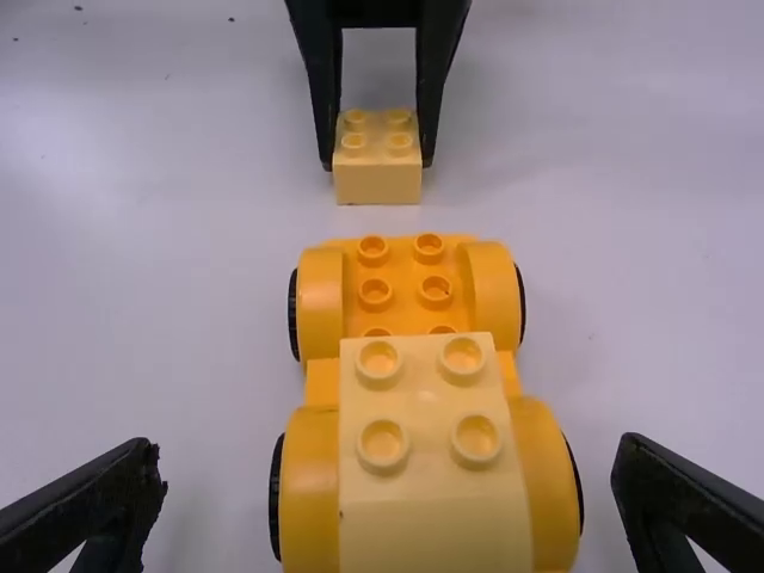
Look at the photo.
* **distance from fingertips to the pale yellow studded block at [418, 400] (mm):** 16
